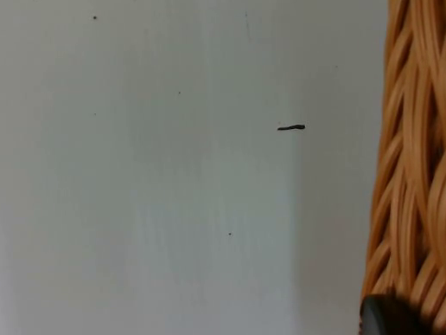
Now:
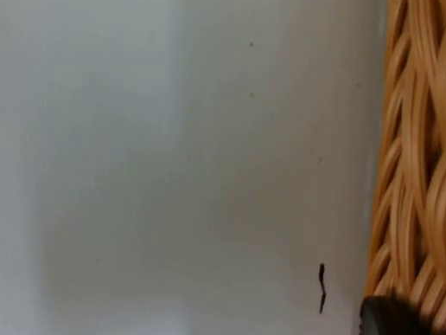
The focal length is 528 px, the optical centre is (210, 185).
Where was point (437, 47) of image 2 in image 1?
moved
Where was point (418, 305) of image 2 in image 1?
on the gripper
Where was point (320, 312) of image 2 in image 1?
out of view
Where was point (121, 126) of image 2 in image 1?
out of view
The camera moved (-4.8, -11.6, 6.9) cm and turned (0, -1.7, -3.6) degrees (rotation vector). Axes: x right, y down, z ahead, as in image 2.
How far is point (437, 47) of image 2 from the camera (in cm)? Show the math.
In image 1: it moved, so can't triangulate
Estimated depth ≈ 9.4 cm
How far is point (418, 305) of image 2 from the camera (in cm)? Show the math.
In image 1: it moves with the camera, so can't triangulate
Estimated depth ≈ 10.1 cm
